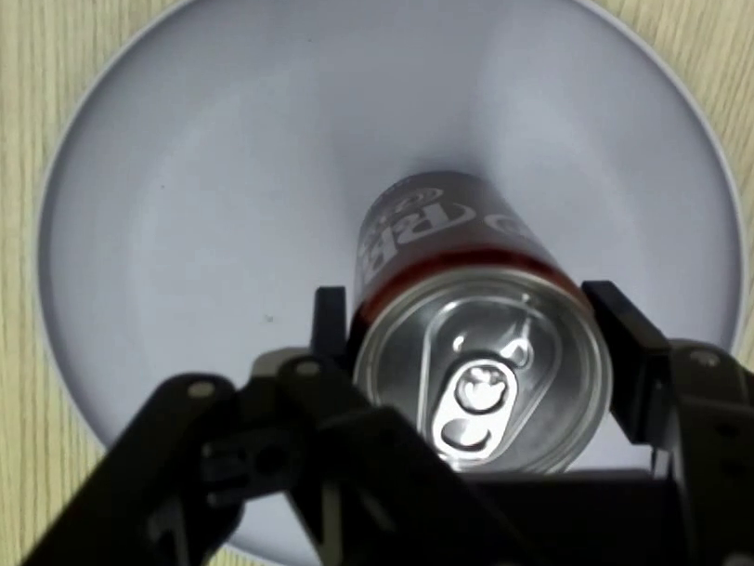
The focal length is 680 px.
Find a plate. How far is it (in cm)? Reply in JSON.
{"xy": [369, 63], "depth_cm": 23.6}
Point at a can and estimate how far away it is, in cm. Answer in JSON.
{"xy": [476, 337], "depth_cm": 14.1}
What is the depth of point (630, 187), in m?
0.244
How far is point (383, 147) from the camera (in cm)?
24.6
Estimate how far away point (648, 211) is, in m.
0.246
